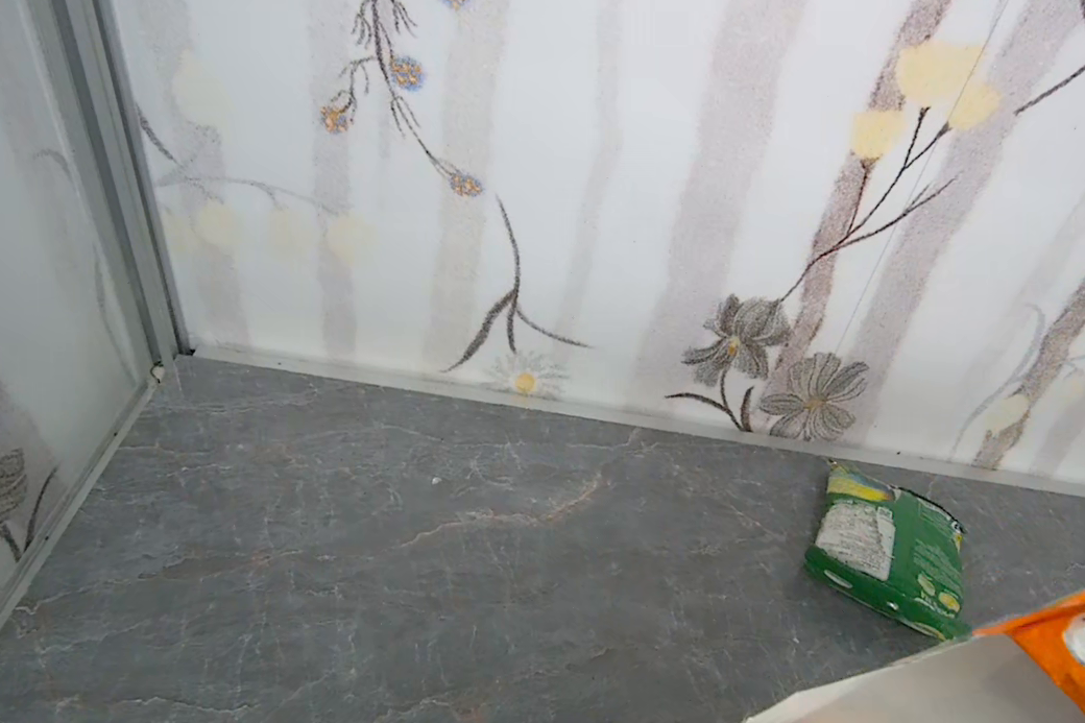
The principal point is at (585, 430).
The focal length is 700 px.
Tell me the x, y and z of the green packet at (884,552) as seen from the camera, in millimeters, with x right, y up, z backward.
(218, -91, -557)
